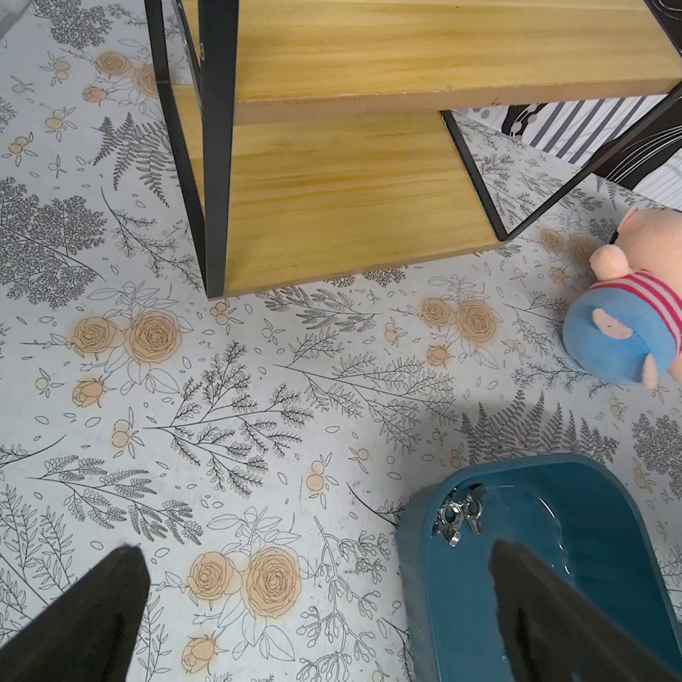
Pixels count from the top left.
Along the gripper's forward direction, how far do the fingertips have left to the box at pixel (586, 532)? The box at pixel (586, 532): 13cm.
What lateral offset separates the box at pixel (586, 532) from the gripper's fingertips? Best guess: 20cm right.
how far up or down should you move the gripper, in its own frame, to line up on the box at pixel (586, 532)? Move 16cm down.
